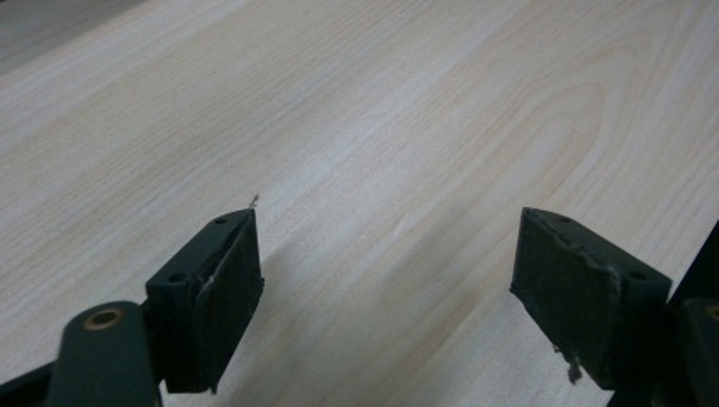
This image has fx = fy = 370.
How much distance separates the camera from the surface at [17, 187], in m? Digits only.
0.117
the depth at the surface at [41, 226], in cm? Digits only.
11.3
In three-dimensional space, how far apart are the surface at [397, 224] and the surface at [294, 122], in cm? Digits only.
5.3
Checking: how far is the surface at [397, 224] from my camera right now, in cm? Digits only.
12.2
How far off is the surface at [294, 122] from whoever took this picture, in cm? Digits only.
13.4
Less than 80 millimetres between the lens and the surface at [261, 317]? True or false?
false
